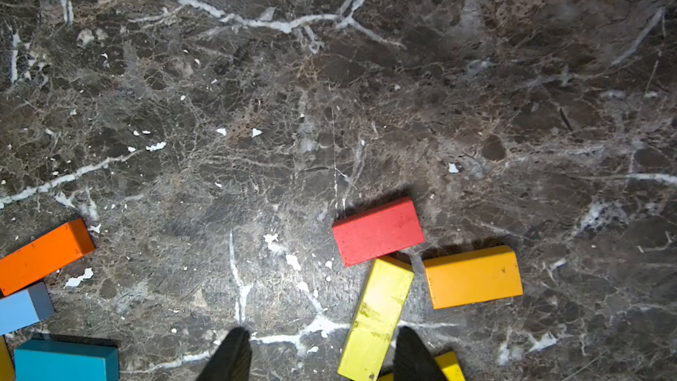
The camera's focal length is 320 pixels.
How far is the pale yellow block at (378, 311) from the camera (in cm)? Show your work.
Physical size: about 9.3 cm
Edges: (354, 380), (397, 260)
Size in pixels = sqrt((397 - 354)^2 + (380 - 260)^2) = 127 px
Distance from the camera = focal length * physical size / size in pixels = 320 * 9.3 / 127 = 23.4 cm
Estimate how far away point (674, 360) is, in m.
0.222
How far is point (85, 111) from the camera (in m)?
0.269
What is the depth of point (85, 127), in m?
0.271
